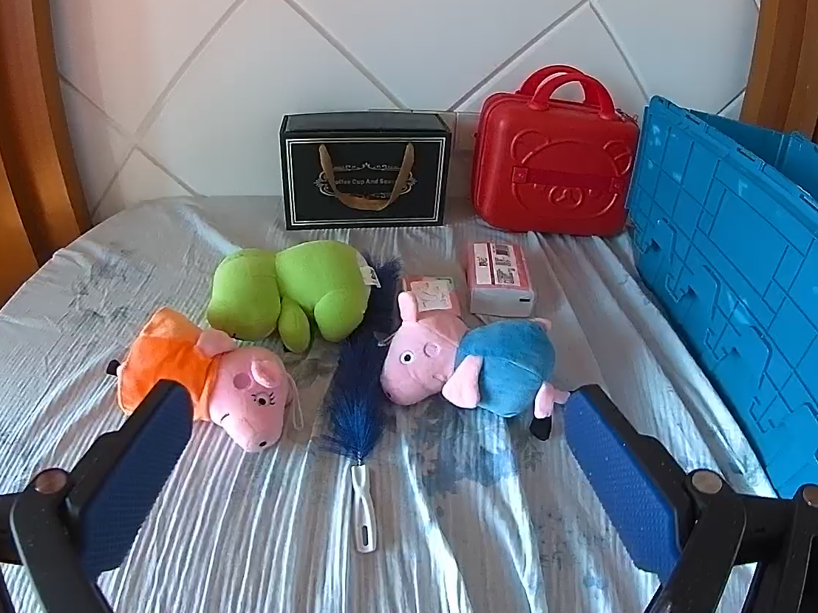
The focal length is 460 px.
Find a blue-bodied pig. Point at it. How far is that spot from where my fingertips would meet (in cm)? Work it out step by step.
Where the fingertips would meet: pixel (373, 374), depth ~ 13.1 cm
Blue-bodied pig: pixel (473, 362), depth ~ 45.9 cm
Forward = object depth - fingertip depth = 45.9 - 13.1 = 32.8 cm
Right of the fingertips ~ 10.3 cm
Down from the fingertips ~ 7.6 cm
Distance = sqrt(forward**2 + right**2 + down**2) = sqrt(32.8**2 + 10.3**2 + 7.6**2) = 35.2 cm
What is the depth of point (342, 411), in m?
0.471
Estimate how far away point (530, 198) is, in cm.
74.2
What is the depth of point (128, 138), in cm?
81.8
